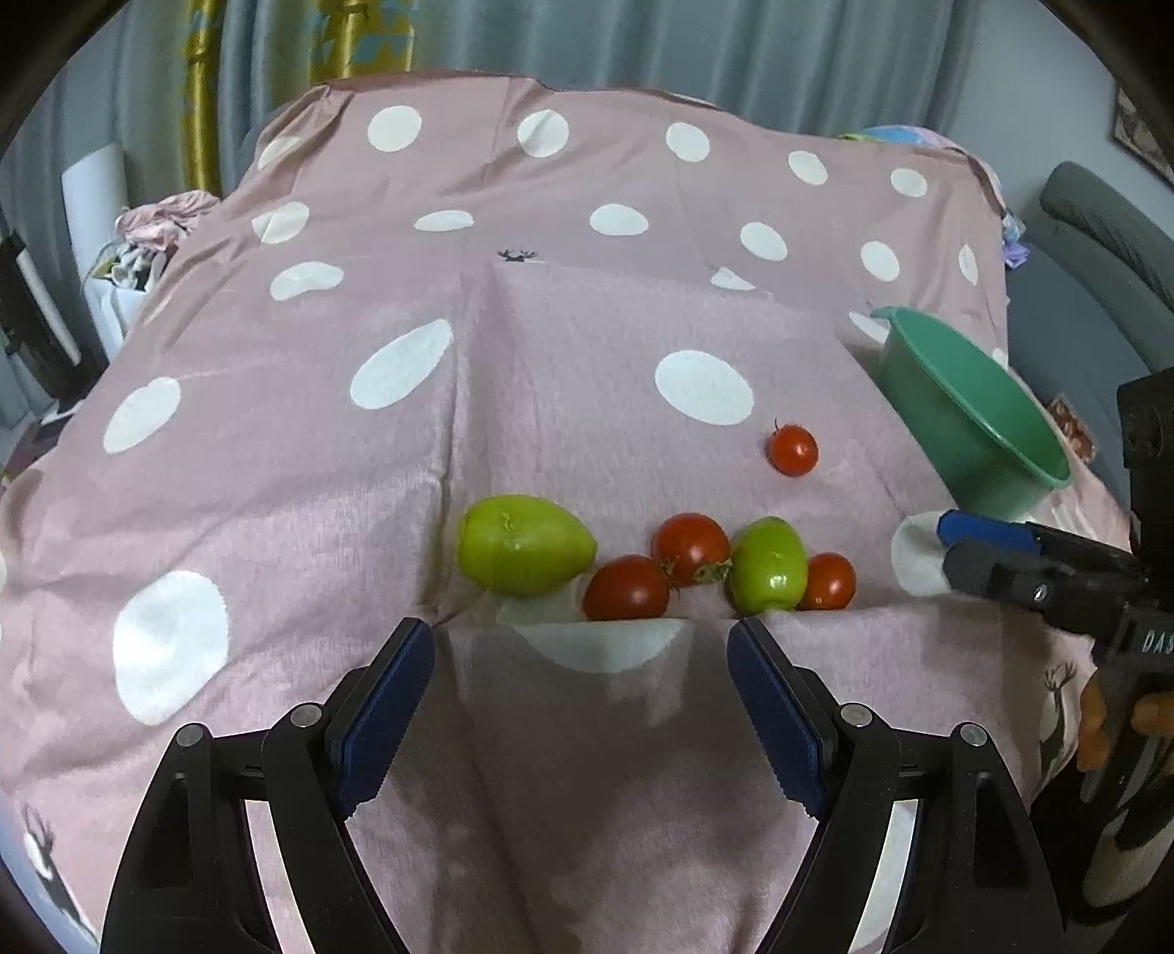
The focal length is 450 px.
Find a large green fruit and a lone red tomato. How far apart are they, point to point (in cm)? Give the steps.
Large green fruit: pixel (525, 544), depth ≈ 15.2 cm
Lone red tomato: pixel (793, 450), depth ≈ 22.7 cm
Offset across the image ≈ 14.1 cm
Depth offset = 22.7 - 15.2 = 7.5 cm
Distance = √(offset across the image² + depth offset²) = √(14.1² + 7.5²) = 16.0 cm
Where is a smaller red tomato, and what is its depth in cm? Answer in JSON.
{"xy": [830, 582], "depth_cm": 16.6}
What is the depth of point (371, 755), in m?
0.07
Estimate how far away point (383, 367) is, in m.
0.23
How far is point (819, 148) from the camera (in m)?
0.48
